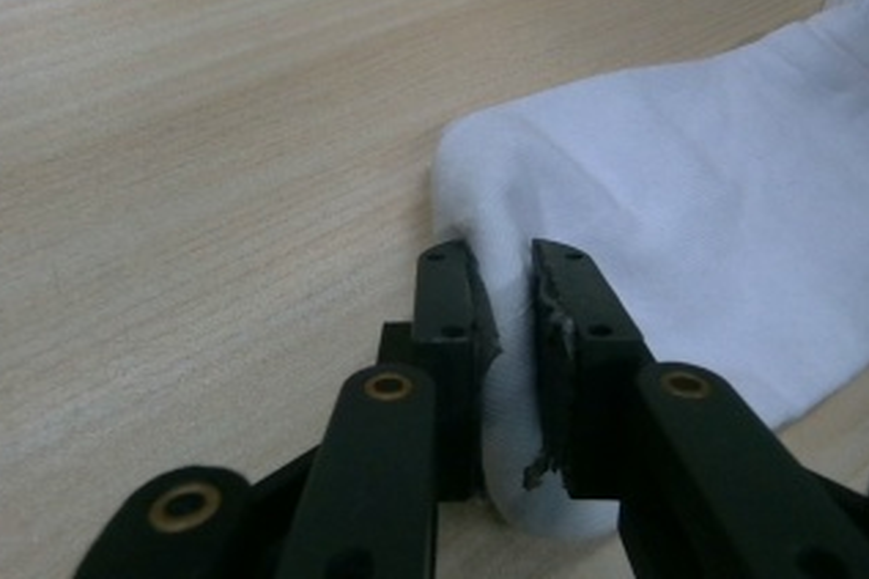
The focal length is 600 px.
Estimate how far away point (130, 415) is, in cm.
9.4
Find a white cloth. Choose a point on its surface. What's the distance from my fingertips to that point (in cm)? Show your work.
Where the fingertips would meet: at (503, 289), depth ≈ 11.4 cm
White cloth: at (785, 182), depth ≈ 14.4 cm
Ahead = object depth - fingertip depth = 14.4 - 11.4 = 3.0 cm
Right of the fingertips ≈ 7.1 cm
Down from the fingertips ≈ -2.4 cm
Straight-line distance = √(ahead² + right² + down²) = √(3.0² + 7.1² + (-2.4)²) = 8.1 cm
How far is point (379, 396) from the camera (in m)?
0.066
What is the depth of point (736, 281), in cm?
12.1
